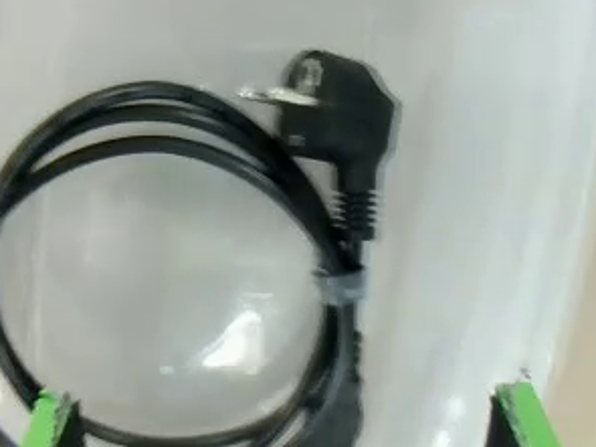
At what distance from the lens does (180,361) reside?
0.988 ft

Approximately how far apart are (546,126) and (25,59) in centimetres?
19.1

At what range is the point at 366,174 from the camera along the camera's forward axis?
0.255m

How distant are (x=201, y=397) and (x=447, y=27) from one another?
0.596 ft

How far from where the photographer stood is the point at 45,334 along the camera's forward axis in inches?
11.54

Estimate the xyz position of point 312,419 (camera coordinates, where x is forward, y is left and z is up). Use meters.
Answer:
(0.279, -0.006, -0.076)

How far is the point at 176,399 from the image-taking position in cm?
30.5

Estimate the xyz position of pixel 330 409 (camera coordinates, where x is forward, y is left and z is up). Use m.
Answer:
(0.280, -0.013, -0.072)

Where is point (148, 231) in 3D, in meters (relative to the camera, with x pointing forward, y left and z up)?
(0.287, 0.059, -0.003)

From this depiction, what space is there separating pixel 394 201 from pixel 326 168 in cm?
3.7

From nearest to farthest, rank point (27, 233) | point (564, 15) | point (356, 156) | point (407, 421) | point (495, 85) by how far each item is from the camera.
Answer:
point (564, 15), point (495, 85), point (356, 156), point (27, 233), point (407, 421)

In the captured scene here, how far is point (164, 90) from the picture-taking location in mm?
253

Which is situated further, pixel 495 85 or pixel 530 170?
pixel 495 85

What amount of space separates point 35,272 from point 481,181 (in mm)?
178

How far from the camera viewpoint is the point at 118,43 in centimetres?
26.8

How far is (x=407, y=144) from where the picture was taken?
28.8 centimetres

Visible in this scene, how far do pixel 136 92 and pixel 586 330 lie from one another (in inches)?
8.82

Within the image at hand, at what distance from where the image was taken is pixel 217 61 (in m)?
0.274

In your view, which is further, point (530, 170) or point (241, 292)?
point (241, 292)

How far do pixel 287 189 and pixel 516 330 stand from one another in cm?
10.1

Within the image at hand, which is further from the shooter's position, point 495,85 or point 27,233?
point 27,233

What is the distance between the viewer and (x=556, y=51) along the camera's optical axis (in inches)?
7.23

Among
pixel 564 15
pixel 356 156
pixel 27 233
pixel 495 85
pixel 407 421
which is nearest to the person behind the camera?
pixel 564 15
